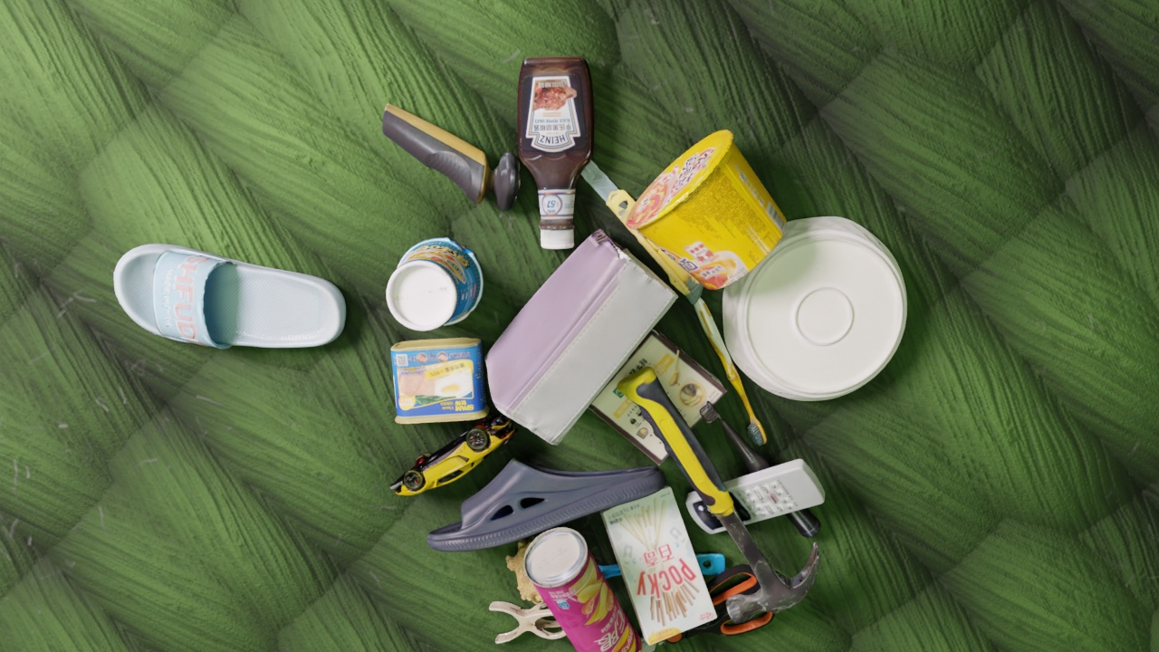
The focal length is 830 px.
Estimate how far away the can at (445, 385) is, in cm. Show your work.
Edges: (392, 380), (484, 380)
Physical size parallel to the image plane ≈ 10.1 cm
Size in pixels = 484 - 392 = 92 px
Distance = focal length * physical size / size in pixels = 830 * 10.1 / 92 = 91.1 cm
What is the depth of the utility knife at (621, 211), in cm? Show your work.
Edges: (586, 163), (699, 298)
Physical size parallel to the image plane ≈ 19.0 cm
Size in pixels = sqrt((699 - 586)^2 + (298 - 163)^2) = 176 px
Distance = focal length * physical size / size in pixels = 830 * 19.0 / 176 = 89.6 cm
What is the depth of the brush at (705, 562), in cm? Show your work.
Edges: (506, 557), (722, 572)
Physical size parallel to the image plane ≈ 25.2 cm
Size in pixels = sqrt((722 - 506)^2 + (572 - 557)^2) = 217 px
Distance = focal length * physical size / size in pixels = 830 * 25.2 / 217 = 96.4 cm
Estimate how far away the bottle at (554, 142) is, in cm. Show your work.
Edges: (554, 57), (554, 250)
Physical size parallel to the image plane ≈ 20.3 cm
Size in pixels = 250 - 57 = 193 px
Distance = focal length * physical size / size in pixels = 830 * 20.3 / 193 = 87.3 cm
